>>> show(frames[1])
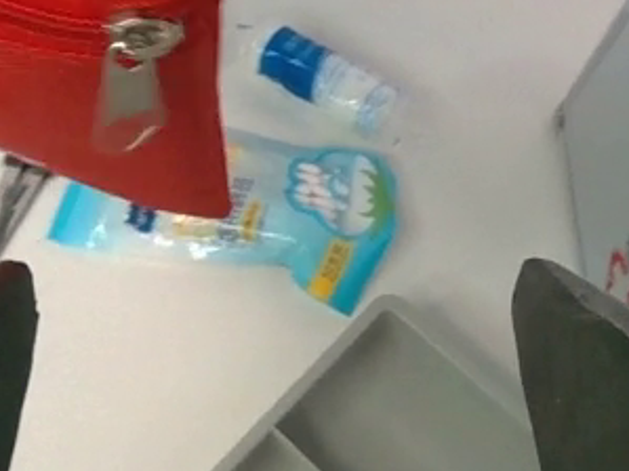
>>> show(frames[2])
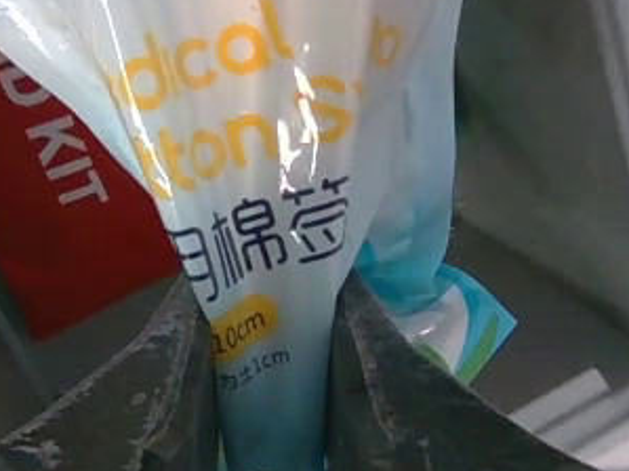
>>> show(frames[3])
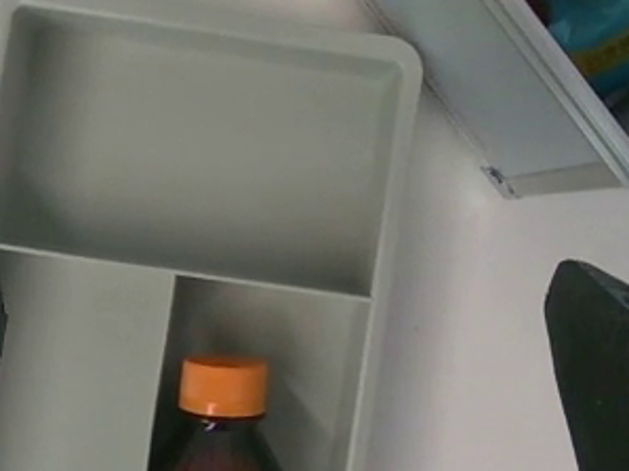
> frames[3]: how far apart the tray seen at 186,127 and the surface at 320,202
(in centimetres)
5.7
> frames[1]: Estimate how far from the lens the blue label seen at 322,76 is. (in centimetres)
48.7
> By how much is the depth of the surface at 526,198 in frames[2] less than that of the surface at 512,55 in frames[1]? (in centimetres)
29.7
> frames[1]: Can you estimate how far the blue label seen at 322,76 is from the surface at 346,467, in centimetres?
20.3
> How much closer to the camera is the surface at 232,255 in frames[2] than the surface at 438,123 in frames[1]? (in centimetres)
40.4
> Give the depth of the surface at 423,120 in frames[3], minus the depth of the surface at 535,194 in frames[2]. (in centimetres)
9.5
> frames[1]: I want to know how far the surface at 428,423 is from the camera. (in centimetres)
44.1
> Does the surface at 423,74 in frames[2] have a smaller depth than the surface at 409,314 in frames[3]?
yes
